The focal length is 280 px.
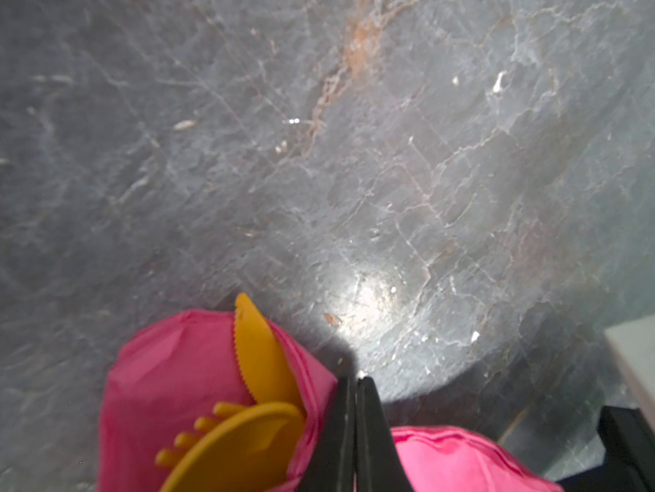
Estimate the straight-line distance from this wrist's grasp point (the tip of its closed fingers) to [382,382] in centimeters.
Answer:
1.6

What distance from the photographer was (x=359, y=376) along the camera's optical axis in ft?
0.333

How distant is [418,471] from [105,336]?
0.377 ft

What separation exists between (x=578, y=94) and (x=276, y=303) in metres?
0.147

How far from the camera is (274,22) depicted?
0.244 feet

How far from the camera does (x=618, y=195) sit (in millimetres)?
124

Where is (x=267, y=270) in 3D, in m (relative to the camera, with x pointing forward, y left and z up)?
(0.086, 0.018, -0.007)

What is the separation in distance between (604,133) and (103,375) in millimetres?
207

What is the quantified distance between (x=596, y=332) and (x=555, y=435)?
5.8 cm

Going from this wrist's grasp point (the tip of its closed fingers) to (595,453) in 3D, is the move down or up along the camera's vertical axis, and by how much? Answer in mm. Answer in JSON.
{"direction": "down", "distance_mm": 72}

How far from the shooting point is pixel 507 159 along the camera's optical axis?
102 millimetres

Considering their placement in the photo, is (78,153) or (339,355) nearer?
(78,153)

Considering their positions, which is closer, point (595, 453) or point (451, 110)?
point (451, 110)

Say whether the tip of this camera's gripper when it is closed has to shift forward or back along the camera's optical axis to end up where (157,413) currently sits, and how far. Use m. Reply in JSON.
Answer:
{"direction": "back", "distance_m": 0.017}

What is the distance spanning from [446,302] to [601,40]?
0.412 ft

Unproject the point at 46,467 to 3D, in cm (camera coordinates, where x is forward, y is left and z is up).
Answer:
(8.1, 7.2, -5.3)

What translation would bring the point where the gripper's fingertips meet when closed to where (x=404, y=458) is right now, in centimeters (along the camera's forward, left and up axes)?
(1.0, -2.1, -2.8)

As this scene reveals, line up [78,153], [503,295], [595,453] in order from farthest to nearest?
1. [595,453]
2. [503,295]
3. [78,153]

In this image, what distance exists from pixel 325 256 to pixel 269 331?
27 mm

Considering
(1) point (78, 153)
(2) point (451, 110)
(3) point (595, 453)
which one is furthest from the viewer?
(3) point (595, 453)

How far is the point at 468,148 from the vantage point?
0.097 meters

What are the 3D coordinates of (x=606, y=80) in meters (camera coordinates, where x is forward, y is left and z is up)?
(0.109, -0.125, 0.070)

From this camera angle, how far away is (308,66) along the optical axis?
0.257ft

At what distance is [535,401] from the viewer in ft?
0.435

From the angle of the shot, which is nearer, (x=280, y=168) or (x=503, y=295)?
(x=280, y=168)

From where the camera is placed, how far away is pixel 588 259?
12.6cm

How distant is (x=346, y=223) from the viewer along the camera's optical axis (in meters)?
0.090
